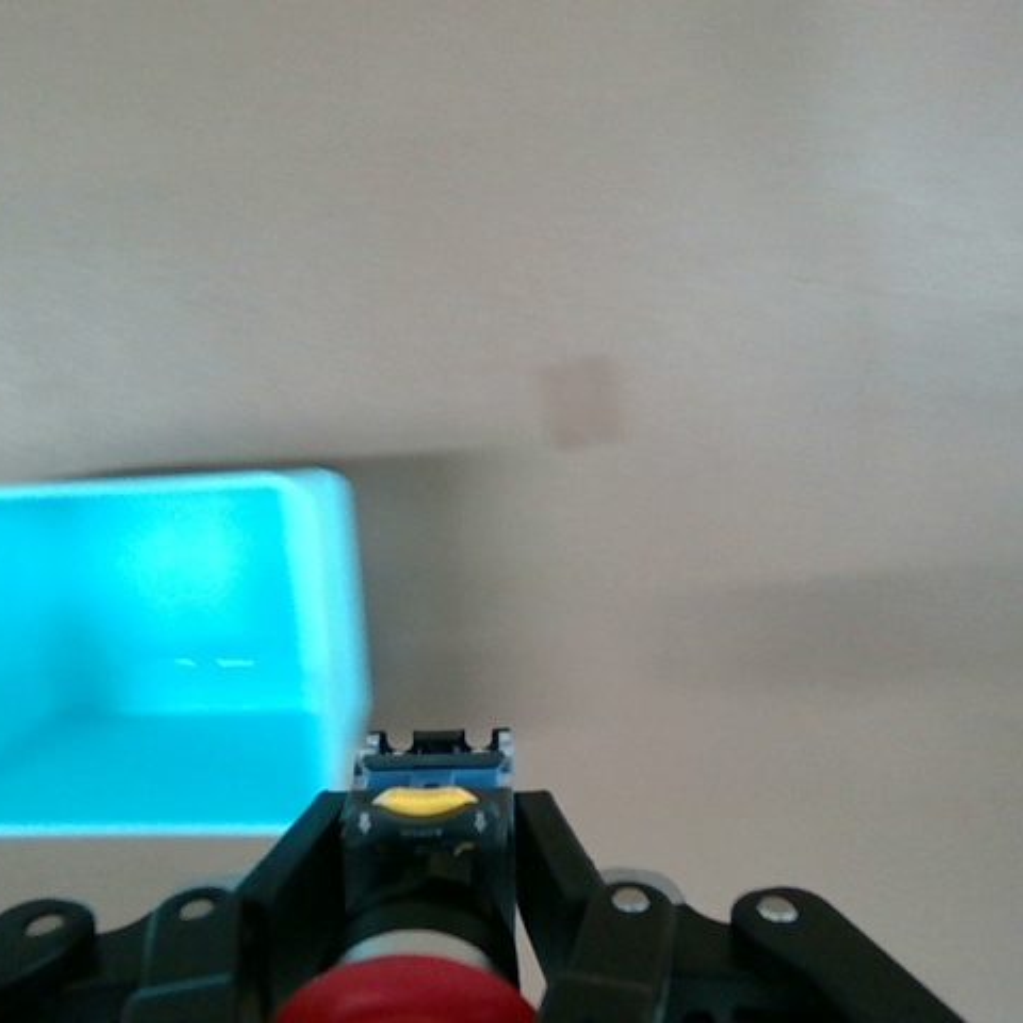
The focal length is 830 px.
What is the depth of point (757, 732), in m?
0.301
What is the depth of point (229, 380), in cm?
29.1
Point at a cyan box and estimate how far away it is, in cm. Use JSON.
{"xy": [94, 655], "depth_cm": 31.4}
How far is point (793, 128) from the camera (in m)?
0.261
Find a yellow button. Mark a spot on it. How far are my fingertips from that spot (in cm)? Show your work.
Where the fingertips would meet: at (436, 833), depth ≈ 16.4 cm
Yellow button: at (403, 800), depth ≈ 13.6 cm
Forward = object depth - fingertip depth = 13.6 - 16.4 = -2.8 cm
Right of the fingertips ≈ -0.4 cm
Down from the fingertips ≈ -1.6 cm
Distance = sqrt(forward^2 + right^2 + down^2) = sqrt((-2.8)^2 + (-0.4)^2 + (-1.6)^2) = 3.2 cm
